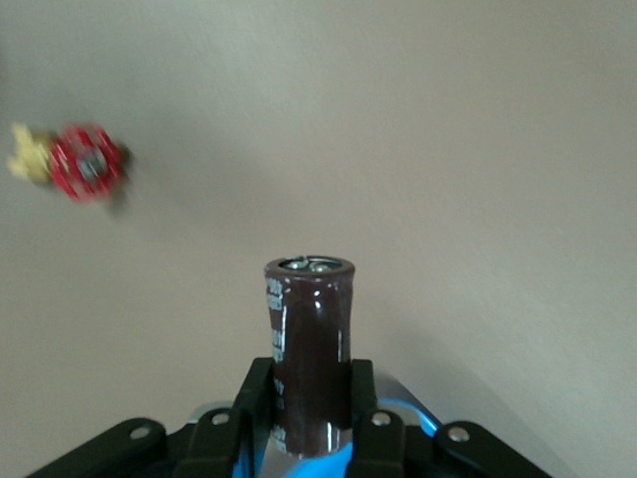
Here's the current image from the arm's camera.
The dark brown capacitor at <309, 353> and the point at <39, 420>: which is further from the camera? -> The point at <39, 420>
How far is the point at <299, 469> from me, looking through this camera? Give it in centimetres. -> 31.7 cm
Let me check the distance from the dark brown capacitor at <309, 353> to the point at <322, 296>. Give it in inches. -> 0.7 in
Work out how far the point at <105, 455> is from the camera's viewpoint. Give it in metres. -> 0.104 m
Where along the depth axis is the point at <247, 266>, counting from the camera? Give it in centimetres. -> 33.9 cm
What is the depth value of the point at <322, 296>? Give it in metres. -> 0.139 m
